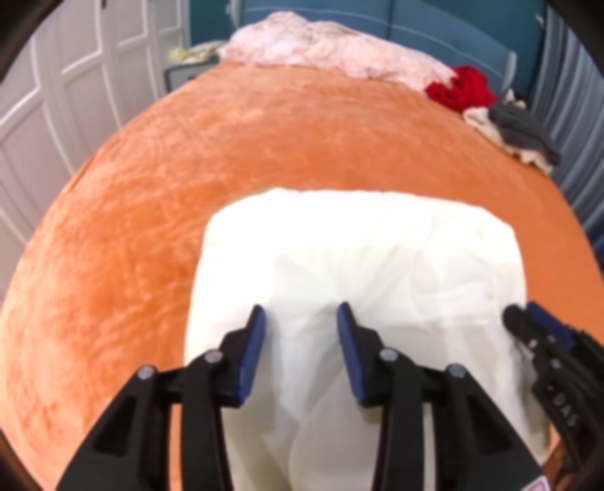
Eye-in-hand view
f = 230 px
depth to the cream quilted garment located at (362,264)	13.3 centimetres.
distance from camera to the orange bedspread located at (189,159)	33.2 centimetres.
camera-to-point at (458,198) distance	33.5 centimetres.
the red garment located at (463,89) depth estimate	69.3 centimetres.
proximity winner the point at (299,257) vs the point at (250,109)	The point at (299,257).
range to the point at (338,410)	9.5 centimetres.
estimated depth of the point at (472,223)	14.8 centimetres.
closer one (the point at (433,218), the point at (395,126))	The point at (433,218).
